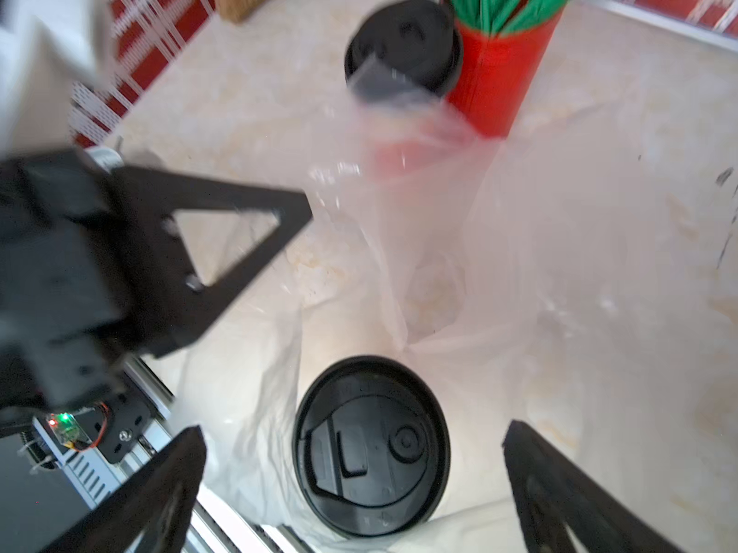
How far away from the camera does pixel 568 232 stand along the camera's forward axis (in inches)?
14.56

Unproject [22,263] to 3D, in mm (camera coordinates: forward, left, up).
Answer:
(75, 91, 3)

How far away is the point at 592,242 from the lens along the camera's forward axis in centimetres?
36.5

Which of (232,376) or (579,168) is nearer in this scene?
(232,376)

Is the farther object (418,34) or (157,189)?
(418,34)

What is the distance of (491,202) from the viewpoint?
1.267 ft

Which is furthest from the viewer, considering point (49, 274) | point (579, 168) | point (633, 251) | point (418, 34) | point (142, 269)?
point (579, 168)

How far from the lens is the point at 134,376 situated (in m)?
0.36

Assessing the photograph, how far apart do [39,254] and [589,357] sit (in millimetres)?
416

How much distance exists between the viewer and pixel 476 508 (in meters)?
0.31

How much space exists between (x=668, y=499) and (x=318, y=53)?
0.64 metres

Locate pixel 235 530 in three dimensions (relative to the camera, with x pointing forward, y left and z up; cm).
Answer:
(31.9, 14.1, -24.9)

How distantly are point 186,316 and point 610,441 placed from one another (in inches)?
15.24

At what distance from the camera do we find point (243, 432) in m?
0.34

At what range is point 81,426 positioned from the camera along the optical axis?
34.8 cm

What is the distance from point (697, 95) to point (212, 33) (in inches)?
26.97

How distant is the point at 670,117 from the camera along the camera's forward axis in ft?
1.29

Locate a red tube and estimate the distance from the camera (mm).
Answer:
(496, 81), 290 mm
